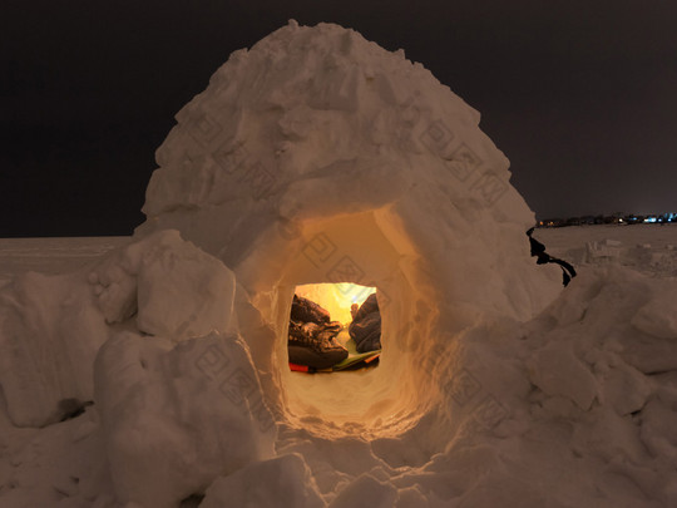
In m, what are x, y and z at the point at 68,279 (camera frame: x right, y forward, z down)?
(-1.58, 2.29, 0.15)

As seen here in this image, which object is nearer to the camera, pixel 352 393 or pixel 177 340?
pixel 177 340

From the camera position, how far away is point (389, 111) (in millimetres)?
3775

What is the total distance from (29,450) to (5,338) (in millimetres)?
588

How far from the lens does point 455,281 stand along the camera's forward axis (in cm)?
334

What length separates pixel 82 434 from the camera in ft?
6.50

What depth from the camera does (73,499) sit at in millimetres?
1735

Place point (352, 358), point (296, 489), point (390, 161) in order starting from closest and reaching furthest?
point (296, 489) < point (390, 161) < point (352, 358)

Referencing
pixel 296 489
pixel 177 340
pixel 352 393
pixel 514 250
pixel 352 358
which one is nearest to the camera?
pixel 296 489

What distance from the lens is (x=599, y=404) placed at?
1954 mm

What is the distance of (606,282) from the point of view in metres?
2.37

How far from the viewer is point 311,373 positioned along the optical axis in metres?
6.49

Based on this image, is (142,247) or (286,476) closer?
(286,476)

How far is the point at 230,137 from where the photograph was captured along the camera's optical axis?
3.73m

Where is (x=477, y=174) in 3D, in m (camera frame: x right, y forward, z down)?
(1.41, 4.07, -0.80)

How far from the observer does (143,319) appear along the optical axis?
2.21m

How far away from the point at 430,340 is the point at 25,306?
291 centimetres

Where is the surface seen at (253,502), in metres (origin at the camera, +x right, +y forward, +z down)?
(-0.31, 1.46, 0.92)

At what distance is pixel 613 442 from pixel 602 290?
851mm

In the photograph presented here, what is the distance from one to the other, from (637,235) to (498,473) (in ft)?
74.9

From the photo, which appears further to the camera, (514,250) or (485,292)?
(514,250)

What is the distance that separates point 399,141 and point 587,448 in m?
2.71

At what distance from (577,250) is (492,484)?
11.4 meters
